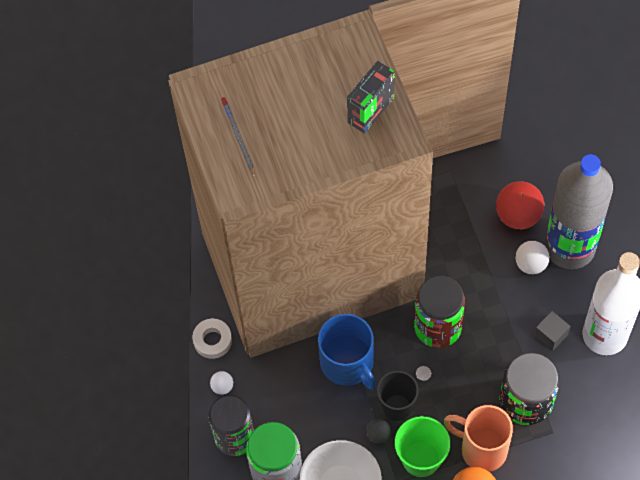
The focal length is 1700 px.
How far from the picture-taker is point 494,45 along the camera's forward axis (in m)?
2.69

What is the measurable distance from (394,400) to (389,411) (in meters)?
0.07

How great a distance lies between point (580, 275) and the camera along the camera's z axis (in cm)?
289.3

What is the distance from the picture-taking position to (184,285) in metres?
3.73

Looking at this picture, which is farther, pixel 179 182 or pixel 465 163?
pixel 179 182

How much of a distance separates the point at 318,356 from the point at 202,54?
0.63 metres

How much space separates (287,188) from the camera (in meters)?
2.38

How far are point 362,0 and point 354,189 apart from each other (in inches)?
31.92

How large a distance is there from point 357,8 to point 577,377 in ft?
2.66

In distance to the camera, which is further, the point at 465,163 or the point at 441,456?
the point at 465,163

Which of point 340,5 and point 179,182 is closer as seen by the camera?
point 340,5

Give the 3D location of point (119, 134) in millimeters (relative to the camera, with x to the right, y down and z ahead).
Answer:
(-461, -243, 3896)

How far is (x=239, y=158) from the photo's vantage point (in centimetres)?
240.3

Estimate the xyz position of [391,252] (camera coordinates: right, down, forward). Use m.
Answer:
(0.112, 0.020, 2.663)

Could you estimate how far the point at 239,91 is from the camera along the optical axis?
2.45 metres

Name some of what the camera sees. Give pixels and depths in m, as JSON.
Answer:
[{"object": "cup", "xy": [422, 445], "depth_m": 2.768}]

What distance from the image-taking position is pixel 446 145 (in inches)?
116.55

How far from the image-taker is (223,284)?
9.299 ft
